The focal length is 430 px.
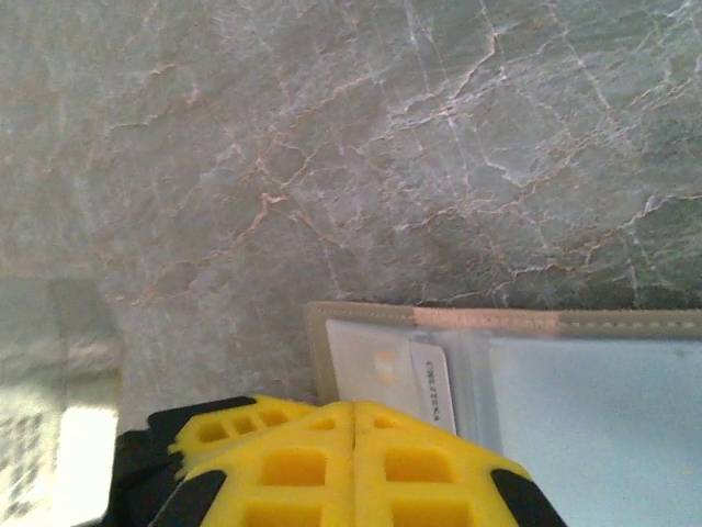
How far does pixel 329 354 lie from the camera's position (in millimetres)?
175

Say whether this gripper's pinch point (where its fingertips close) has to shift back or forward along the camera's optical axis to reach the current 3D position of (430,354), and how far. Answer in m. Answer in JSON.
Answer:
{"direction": "forward", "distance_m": 0.046}

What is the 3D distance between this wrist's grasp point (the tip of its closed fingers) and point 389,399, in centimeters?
6.3

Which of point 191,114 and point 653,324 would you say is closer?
point 653,324

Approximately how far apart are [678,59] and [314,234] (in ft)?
0.395

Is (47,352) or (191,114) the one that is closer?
(47,352)

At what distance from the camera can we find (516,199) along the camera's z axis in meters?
0.120

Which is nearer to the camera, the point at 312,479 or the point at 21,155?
the point at 312,479

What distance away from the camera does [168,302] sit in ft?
0.808

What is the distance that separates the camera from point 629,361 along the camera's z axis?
10.9 cm

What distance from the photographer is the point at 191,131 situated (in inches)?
8.11

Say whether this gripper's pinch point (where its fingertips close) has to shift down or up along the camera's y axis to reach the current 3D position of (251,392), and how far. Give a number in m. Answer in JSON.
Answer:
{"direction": "down", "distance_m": 0.030}

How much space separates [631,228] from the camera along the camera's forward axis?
10.5cm

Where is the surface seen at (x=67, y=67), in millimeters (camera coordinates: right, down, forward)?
(-187, -125, 276)

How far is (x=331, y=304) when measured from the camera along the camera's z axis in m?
0.169

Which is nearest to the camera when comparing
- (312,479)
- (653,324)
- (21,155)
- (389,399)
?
(312,479)

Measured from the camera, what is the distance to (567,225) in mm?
113

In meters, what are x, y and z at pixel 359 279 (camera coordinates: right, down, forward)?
(0.001, 0.007, 0.159)

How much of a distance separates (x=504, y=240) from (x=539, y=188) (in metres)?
0.018

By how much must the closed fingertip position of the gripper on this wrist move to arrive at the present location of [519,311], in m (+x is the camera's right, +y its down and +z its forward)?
(0.047, -0.020, 0.031)

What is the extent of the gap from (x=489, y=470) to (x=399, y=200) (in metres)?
0.095

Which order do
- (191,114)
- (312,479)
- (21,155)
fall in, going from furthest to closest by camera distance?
(21,155)
(191,114)
(312,479)

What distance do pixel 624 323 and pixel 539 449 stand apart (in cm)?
4.5

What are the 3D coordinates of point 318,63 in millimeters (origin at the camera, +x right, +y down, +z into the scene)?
(-13, -71, 153)

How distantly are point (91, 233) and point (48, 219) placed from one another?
0.078 m

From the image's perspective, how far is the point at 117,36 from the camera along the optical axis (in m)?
0.232
